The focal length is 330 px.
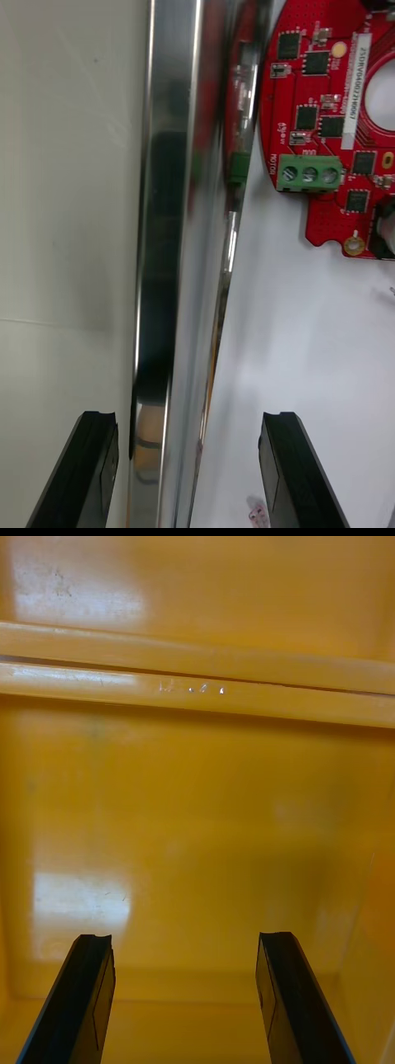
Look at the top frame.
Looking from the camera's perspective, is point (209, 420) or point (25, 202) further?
point (209, 420)

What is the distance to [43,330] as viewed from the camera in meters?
0.124

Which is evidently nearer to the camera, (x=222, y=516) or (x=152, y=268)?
(x=152, y=268)

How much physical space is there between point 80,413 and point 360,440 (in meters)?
0.115

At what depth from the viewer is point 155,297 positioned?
8.0 centimetres

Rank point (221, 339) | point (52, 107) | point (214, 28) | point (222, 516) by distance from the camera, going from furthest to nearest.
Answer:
1. point (222, 516)
2. point (221, 339)
3. point (52, 107)
4. point (214, 28)

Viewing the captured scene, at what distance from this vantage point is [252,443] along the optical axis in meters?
0.133

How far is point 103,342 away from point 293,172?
9.0cm

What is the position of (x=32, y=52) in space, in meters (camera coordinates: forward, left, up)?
(0.094, 0.046, 0.062)

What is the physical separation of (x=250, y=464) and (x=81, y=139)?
14.1cm

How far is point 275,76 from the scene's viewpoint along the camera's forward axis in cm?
8.9

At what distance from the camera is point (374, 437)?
5.04 inches

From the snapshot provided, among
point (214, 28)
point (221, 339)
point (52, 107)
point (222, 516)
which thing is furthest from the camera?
point (222, 516)

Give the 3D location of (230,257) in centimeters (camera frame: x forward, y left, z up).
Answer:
(10.8, -1.3, 0.2)

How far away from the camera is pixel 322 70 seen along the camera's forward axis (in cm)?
8.6

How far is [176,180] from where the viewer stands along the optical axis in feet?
0.233

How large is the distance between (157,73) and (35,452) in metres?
0.161

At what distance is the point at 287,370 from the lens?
4.75 inches

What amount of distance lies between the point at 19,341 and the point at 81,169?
0.072 metres

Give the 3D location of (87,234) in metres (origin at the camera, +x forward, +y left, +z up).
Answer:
(0.110, 0.035, 0.010)

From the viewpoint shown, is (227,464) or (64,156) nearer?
(64,156)

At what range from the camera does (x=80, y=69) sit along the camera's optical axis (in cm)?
9.4

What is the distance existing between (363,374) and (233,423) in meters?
0.054
